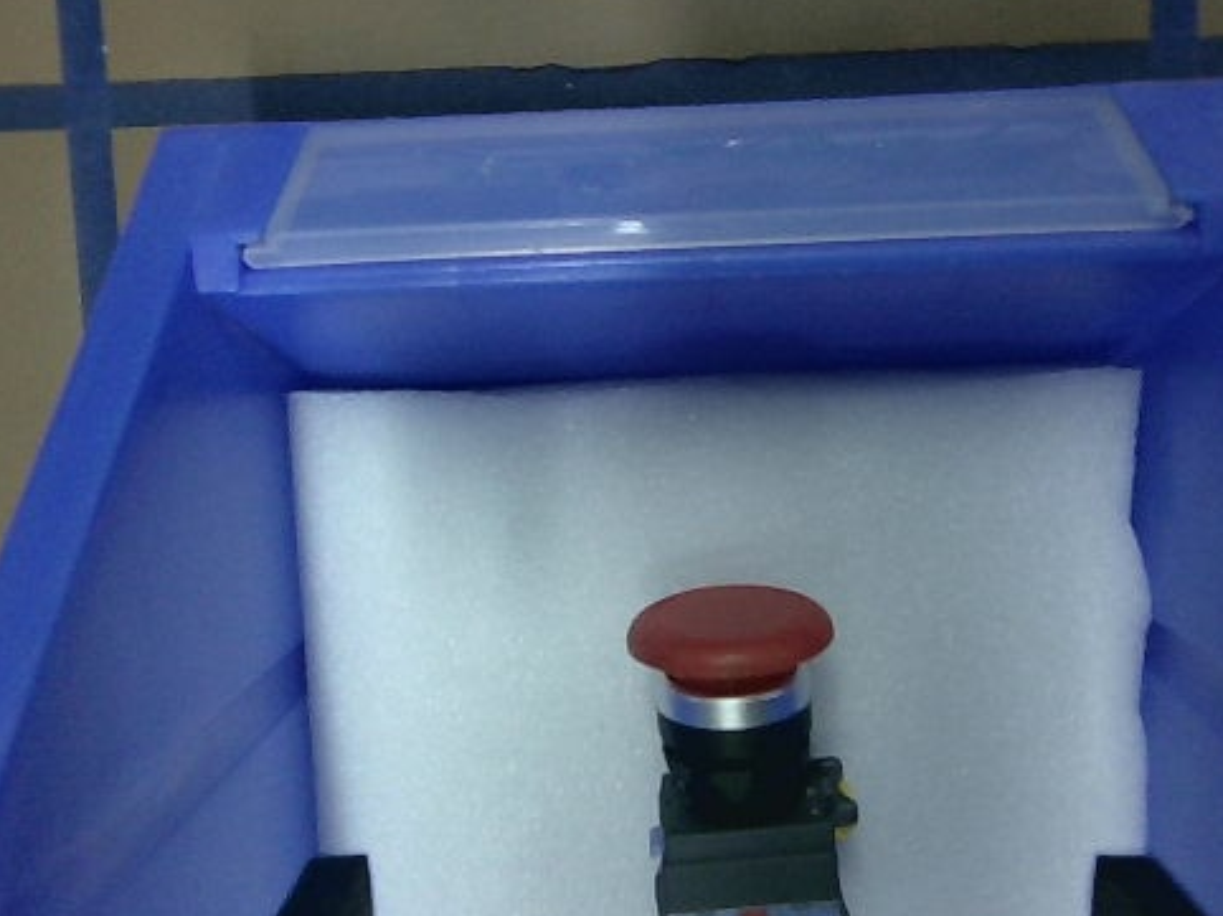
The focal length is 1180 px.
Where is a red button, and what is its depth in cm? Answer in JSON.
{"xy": [721, 640], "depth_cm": 20.8}
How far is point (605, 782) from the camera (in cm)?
24.5
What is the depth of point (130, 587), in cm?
17.3
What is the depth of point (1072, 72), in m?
0.256
